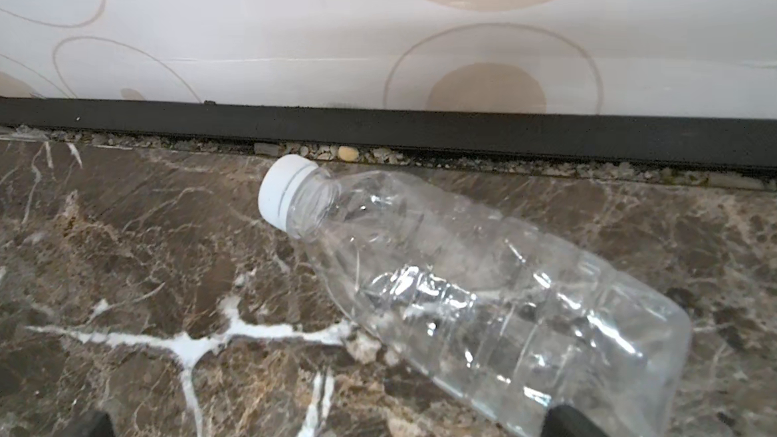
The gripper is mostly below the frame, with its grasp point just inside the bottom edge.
Prompt: How far must the fingertips go to be at the white cap seen at x=286, y=191? (Unit: metres)
Response: 0.108 meters.

